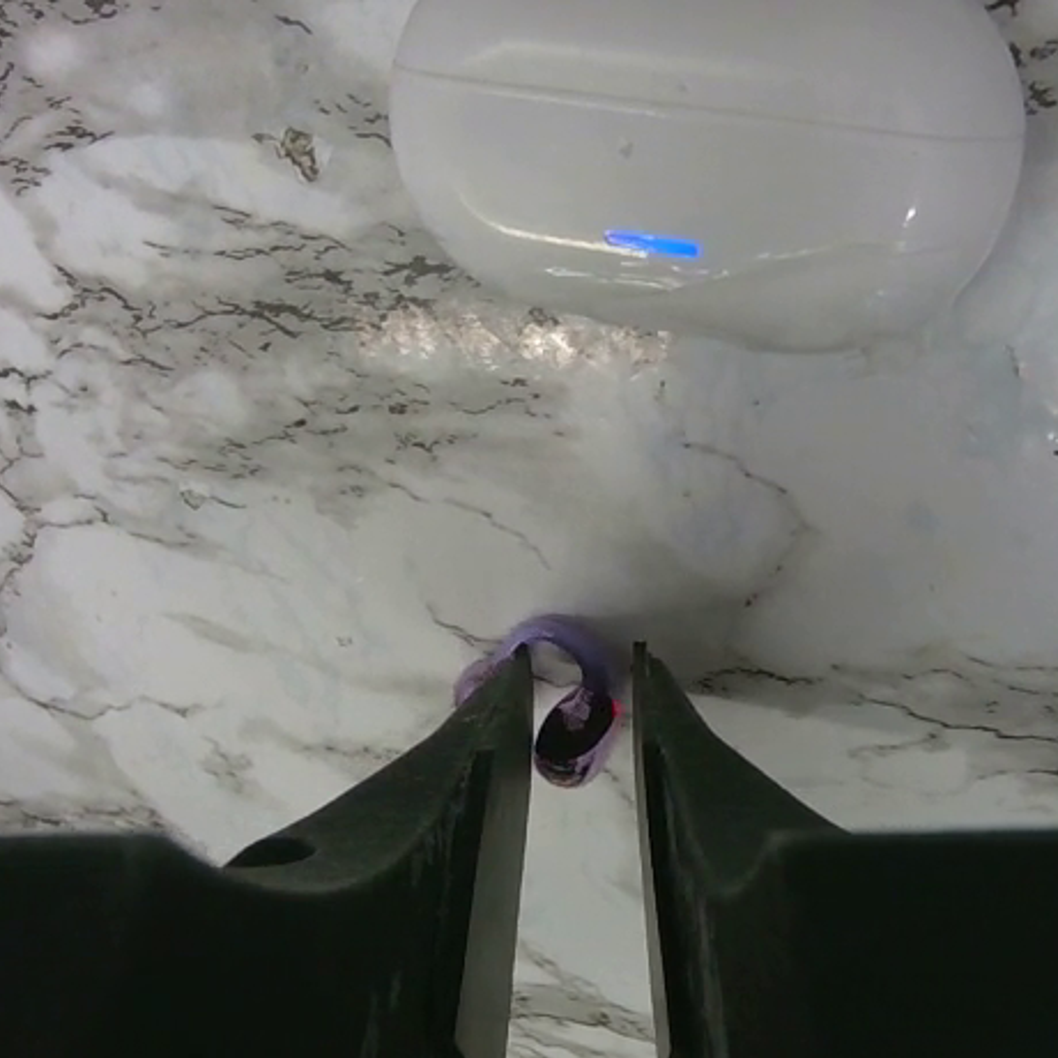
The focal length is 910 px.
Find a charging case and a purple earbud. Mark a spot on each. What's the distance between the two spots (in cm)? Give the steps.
Charging case: at (762, 173), depth ≈ 8.6 cm
Purple earbud: at (578, 730), depth ≈ 15.3 cm
Gap across the image ≈ 6.9 cm
Depth gap = 15.3 - 8.6 = 6.7 cm
Total distance = √(gap across the image² + depth gap²) = √(6.9² + 6.7²) = 9.6 cm
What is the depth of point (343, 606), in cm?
16.8
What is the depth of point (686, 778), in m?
0.092
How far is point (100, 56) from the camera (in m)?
0.126
